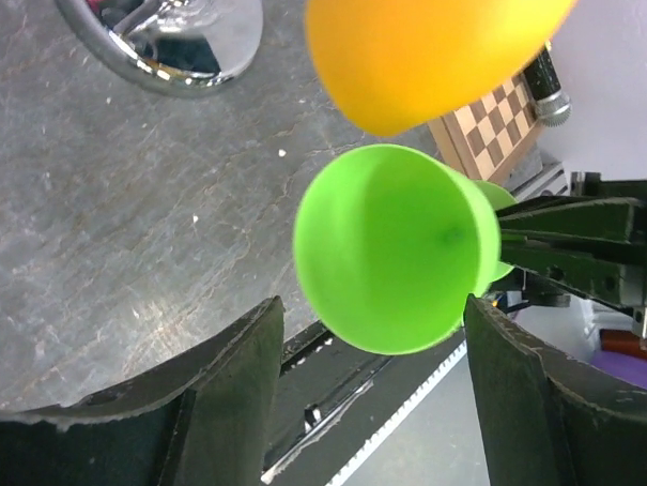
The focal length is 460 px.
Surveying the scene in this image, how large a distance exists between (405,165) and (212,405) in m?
0.138

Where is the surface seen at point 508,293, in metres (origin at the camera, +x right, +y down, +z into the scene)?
(0.253, 0.069, 0.606)

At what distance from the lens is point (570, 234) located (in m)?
0.234

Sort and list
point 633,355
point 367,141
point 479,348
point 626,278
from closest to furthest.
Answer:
point 479,348, point 626,278, point 367,141, point 633,355

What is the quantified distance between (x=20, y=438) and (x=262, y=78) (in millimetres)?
392

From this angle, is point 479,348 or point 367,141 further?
point 367,141

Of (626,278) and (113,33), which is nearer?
(626,278)

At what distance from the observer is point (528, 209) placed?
280 millimetres

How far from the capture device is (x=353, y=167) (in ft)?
0.642

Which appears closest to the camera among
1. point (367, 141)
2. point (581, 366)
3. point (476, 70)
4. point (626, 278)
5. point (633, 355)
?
point (581, 366)

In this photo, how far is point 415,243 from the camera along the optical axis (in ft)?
0.711

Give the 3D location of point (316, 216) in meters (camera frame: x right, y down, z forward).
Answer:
(-0.002, -0.011, 0.204)

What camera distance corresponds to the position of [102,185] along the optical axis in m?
0.326

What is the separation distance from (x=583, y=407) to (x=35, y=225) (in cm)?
32.2

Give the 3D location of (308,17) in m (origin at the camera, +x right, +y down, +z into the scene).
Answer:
(-0.006, -0.100, 0.208)

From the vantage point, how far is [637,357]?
75.6cm

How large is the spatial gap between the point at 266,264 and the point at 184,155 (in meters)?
0.107

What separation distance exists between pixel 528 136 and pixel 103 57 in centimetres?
53.3

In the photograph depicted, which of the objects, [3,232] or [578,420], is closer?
[578,420]

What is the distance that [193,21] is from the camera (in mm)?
352

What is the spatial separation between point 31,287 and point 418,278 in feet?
0.773

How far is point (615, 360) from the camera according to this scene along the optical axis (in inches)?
29.43

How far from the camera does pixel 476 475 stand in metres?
0.550
